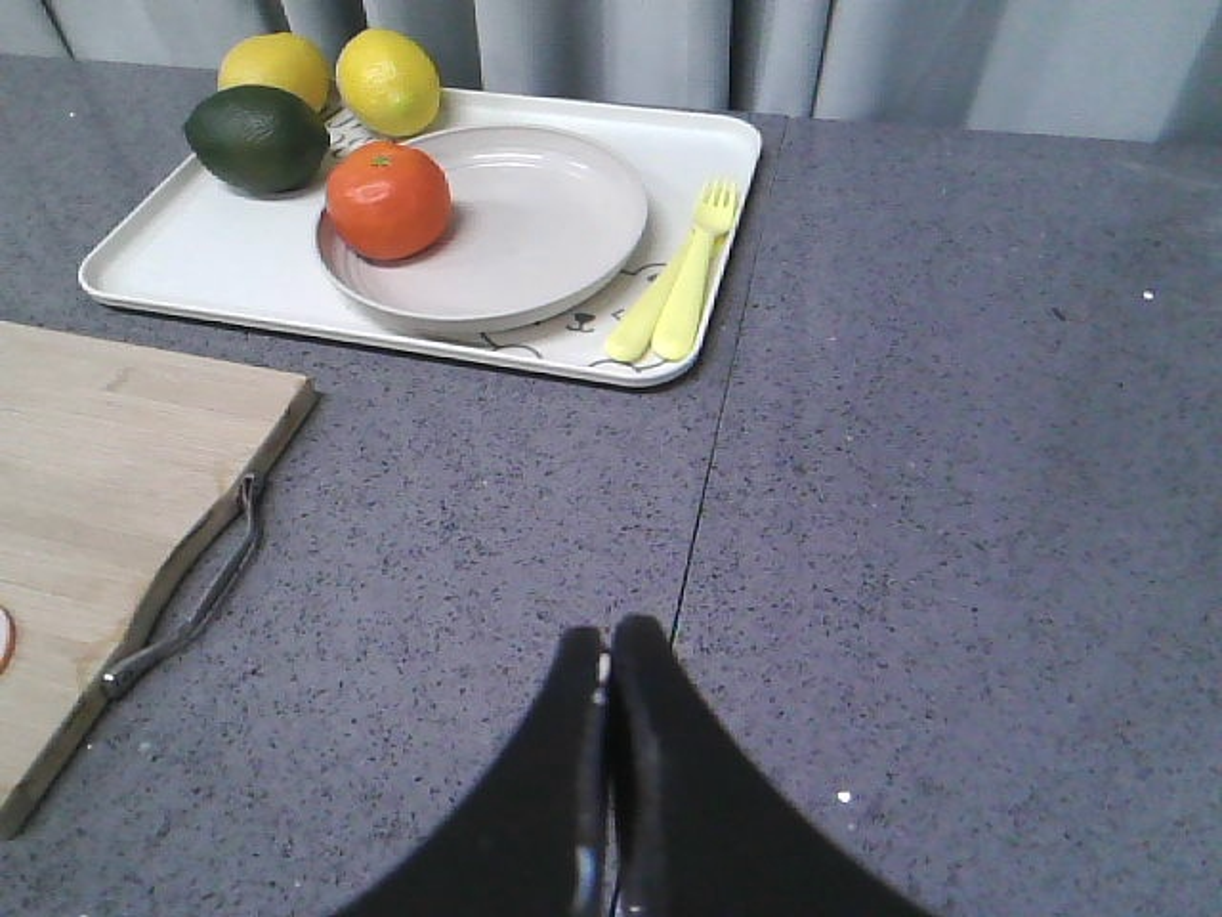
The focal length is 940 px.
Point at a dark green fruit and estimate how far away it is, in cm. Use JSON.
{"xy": [252, 134], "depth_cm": 58.5}
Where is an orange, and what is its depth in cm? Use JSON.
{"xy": [388, 191], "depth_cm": 53.4}
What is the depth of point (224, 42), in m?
0.745
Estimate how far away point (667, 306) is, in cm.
52.1
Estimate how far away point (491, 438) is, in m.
0.475
